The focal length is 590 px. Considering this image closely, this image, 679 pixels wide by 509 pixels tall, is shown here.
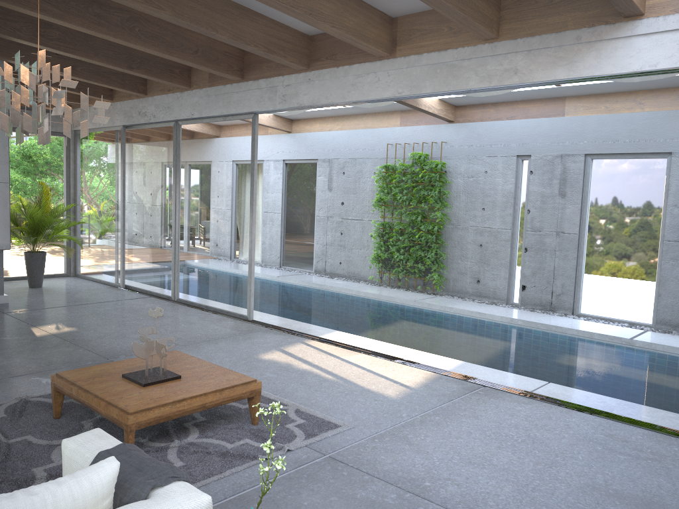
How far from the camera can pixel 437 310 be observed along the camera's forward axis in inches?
374

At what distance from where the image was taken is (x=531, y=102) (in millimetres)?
9505

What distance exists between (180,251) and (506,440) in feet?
20.0

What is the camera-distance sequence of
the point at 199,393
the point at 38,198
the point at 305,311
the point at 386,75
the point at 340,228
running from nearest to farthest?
the point at 199,393
the point at 386,75
the point at 305,311
the point at 38,198
the point at 340,228

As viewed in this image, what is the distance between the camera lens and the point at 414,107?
9.64m

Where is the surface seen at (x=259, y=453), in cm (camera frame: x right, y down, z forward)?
(-52, 130, 384)

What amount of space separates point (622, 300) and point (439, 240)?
314 centimetres

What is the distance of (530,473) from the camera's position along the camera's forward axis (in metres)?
3.73

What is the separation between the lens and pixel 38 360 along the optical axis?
573cm

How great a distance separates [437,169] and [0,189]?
6.83 m

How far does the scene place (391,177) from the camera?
11.1 meters

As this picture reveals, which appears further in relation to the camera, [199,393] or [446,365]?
[446,365]

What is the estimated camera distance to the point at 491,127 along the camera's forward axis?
32.5ft

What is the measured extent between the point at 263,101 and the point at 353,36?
2.10m

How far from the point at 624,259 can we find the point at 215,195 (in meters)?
6.02

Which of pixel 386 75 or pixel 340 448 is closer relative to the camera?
pixel 340 448

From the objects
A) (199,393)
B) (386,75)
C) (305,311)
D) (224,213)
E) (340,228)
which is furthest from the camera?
(340,228)

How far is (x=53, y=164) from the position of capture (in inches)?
424

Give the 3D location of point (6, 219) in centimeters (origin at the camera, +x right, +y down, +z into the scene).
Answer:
(-470, -50, 831)

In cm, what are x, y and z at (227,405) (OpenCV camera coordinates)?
(-89, 120, 469)

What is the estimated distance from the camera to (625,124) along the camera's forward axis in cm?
848

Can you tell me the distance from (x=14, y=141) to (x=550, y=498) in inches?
405
